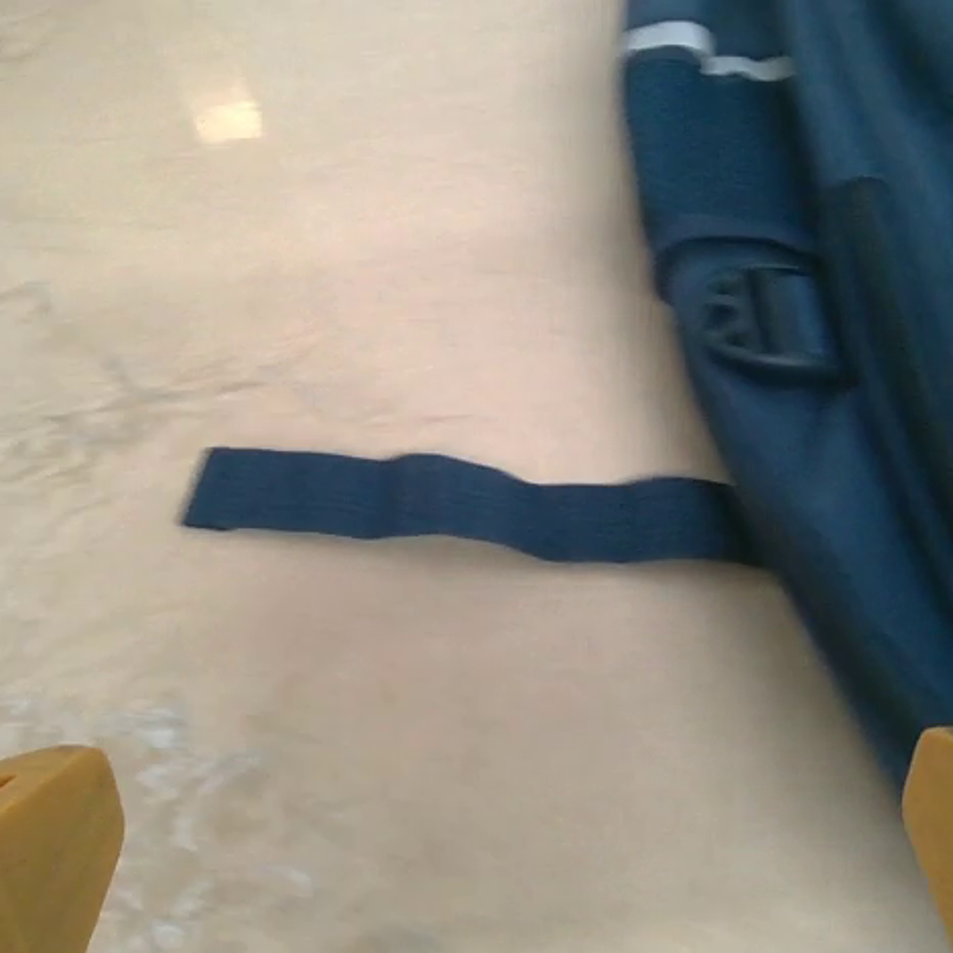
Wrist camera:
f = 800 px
Distance from the end of the fingers to the dark buckle at [765, 324], please.
(A) 146 millimeters
(B) 92 millimeters
-> A
Say whether the arm needs to shift left or right to align with the loose navy strap at [448, 506].
(A) left
(B) right
-> A
Forward gap along the approach axis between gripper tips and the loose navy strap at [448, 506]?
(A) 69 millimeters
(B) 117 millimeters
(C) 40 millimeters
(D) 24 millimeters
-> B
